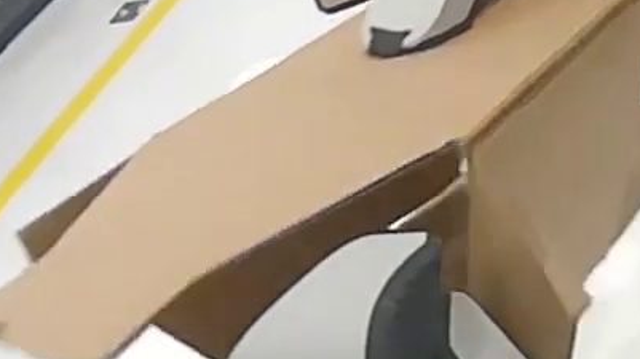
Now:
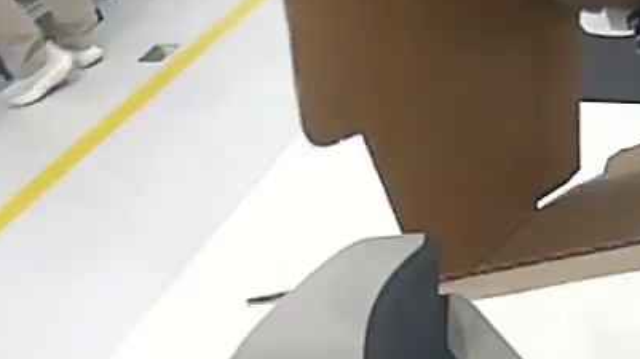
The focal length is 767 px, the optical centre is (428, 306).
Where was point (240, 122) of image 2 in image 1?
[218, 76]
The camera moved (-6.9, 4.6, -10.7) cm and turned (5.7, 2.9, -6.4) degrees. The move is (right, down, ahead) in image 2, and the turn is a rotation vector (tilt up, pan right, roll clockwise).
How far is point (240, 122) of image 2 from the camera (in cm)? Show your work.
In image 1: (218, 76)
Lens distortion: small
With the camera's turn undone = (218, 76) rotated by (-5.7, -2.9, 6.4) degrees = (204, 131)
Parallax in x = 204 - 240 = -36 px
Pixels from centre = 204 - 428 = -224 px
Depth = (focal length × move right - pixels from centre × move ahead) / parallax = (767 × (-6.9) - (-224) × (-10.7)) / (-36) = (-5292.3 - 2396.8) / (-36) = -7689.1 / (-36) = 213.6 cm
